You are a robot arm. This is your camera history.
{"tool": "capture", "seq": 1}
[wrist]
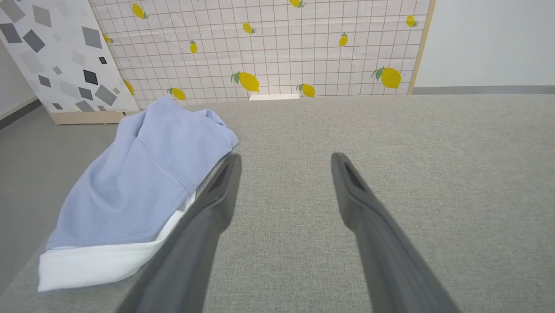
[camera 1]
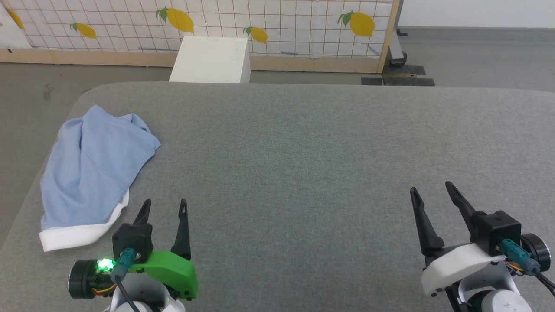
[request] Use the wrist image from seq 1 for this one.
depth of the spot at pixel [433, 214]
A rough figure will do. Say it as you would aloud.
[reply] twenty-four centimetres
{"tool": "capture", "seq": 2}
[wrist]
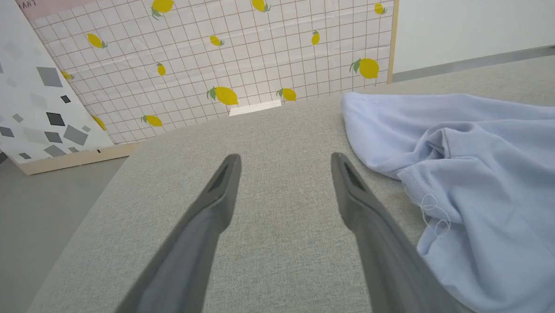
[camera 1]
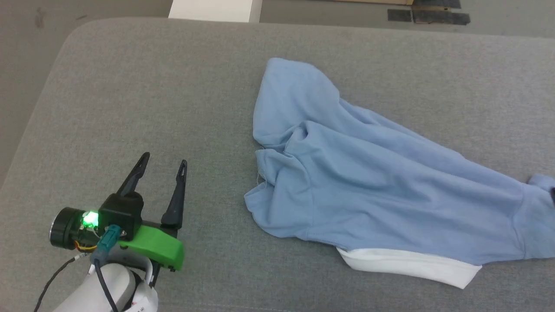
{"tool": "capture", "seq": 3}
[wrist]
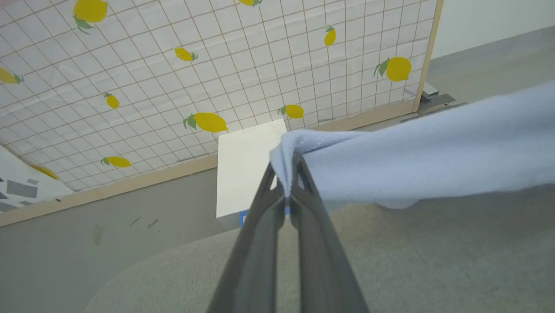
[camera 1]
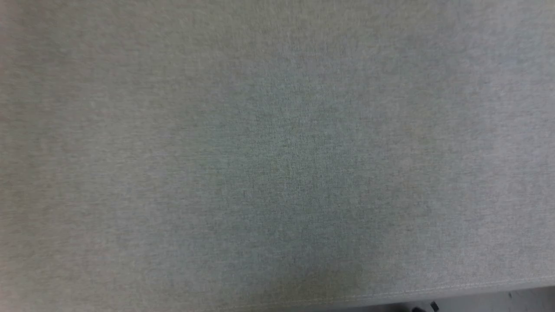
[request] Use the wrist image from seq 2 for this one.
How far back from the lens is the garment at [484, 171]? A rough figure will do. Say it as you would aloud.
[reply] nineteen centimetres
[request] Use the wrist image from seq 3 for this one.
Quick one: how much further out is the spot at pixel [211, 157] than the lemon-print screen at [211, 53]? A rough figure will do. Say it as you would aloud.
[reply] twenty-six centimetres
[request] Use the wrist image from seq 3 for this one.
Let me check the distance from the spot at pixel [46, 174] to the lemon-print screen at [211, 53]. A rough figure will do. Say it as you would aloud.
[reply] sixty-nine centimetres
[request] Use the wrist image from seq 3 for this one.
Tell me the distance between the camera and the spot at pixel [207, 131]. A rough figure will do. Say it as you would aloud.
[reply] seventy-one centimetres
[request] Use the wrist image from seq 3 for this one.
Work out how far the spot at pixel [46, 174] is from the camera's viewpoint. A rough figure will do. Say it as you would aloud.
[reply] seventy-two centimetres
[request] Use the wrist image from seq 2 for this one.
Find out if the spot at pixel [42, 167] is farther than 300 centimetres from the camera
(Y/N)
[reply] N
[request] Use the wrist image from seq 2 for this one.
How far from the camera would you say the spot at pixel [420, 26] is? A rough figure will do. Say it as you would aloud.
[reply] ninety-eight centimetres
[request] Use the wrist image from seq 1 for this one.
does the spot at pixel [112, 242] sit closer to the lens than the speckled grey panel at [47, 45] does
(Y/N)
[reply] Y
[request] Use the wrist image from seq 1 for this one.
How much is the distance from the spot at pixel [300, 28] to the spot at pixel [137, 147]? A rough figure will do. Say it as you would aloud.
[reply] seventy-six centimetres
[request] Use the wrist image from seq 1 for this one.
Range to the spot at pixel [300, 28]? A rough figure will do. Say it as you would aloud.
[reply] eighty-two centimetres
